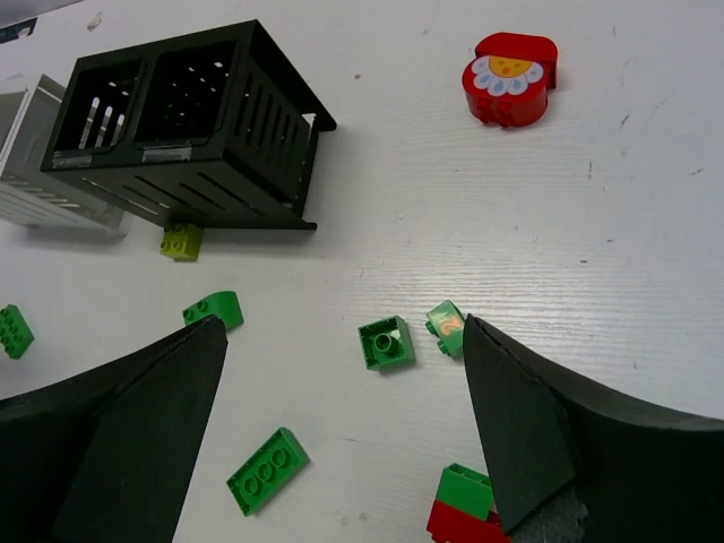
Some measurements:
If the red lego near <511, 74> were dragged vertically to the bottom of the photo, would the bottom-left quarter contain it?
No.
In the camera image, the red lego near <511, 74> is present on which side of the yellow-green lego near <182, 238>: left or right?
Right.
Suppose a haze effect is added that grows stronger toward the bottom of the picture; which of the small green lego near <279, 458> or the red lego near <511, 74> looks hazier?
The small green lego.
